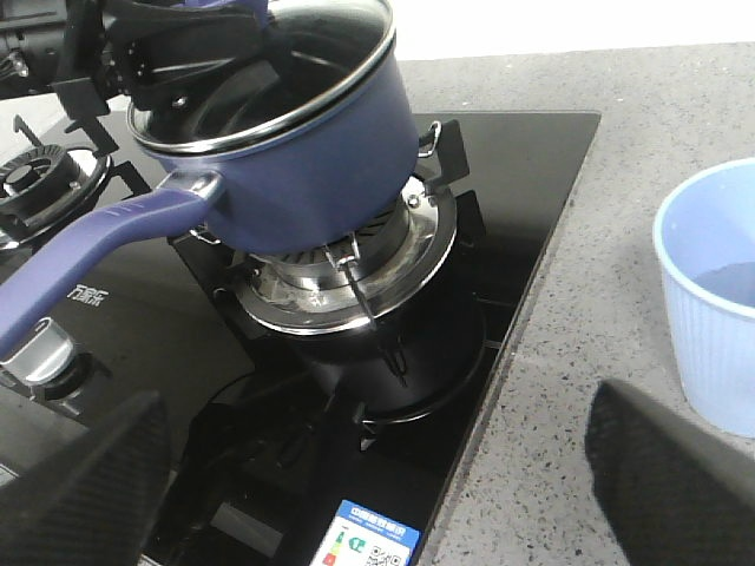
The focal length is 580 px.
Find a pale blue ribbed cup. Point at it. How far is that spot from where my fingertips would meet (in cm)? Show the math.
Where the fingertips would meet: pixel (385, 427), depth ~ 11.7 cm
Pale blue ribbed cup: pixel (703, 229), depth ~ 25.7 cm
Forward = object depth - fingertip depth = 25.7 - 11.7 = 14.0 cm
Right of the fingertips ~ 14.1 cm
Down from the fingertips ~ -5.0 cm
Total distance = sqrt(forward**2 + right**2 + down**2) = sqrt(14.0**2 + 14.1**2 + (-5.0)**2) = 20.5 cm
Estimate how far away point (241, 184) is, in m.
0.310
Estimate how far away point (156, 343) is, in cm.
44.0
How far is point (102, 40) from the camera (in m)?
0.296
